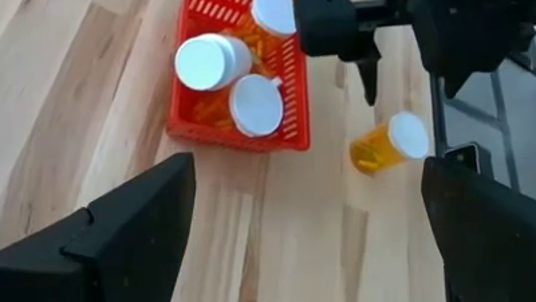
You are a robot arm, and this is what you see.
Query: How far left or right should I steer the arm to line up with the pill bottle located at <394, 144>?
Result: 0.096 metres right.
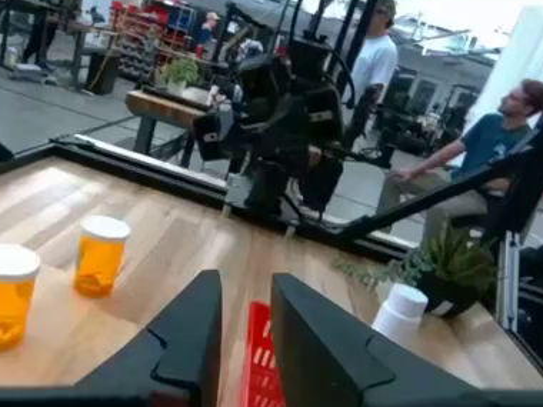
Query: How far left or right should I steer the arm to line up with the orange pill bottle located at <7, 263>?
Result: 0.150 metres left.
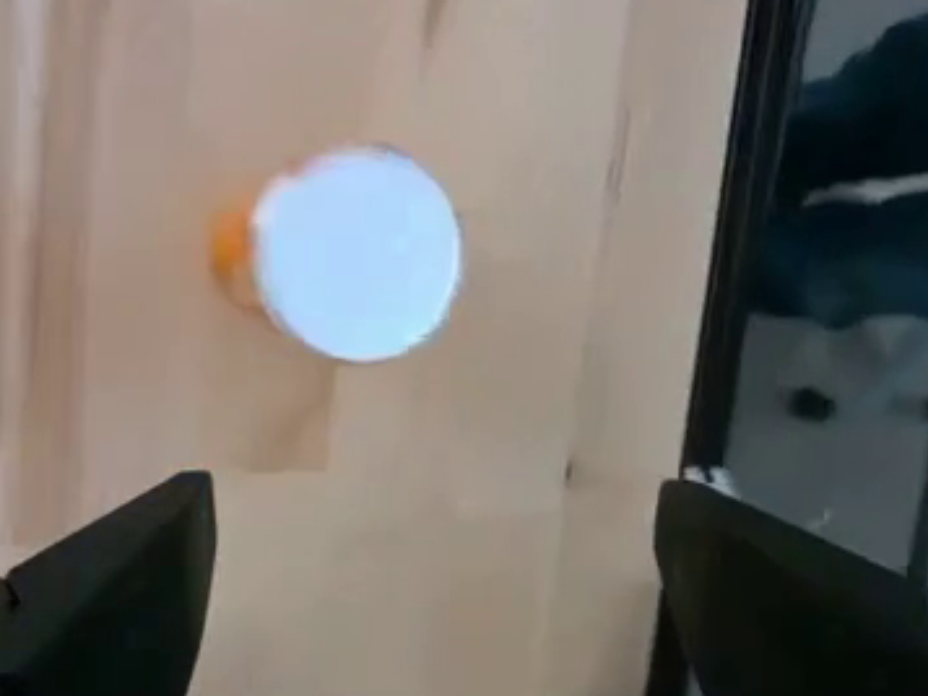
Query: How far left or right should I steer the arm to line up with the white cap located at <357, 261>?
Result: 0.014 metres left.
